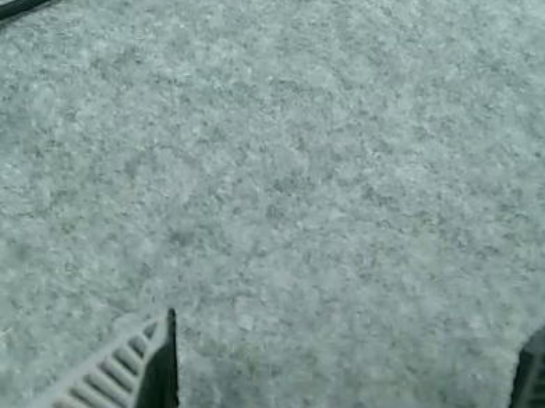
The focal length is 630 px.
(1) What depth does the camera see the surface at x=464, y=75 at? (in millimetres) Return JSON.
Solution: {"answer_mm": 226}
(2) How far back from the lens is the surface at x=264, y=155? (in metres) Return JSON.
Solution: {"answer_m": 0.187}
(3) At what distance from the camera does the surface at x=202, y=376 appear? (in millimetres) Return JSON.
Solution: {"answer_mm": 158}
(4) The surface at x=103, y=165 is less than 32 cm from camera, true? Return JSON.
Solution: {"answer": true}
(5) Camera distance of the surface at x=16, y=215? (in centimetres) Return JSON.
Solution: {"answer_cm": 15.9}
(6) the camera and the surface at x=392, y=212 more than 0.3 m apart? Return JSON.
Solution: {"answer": false}
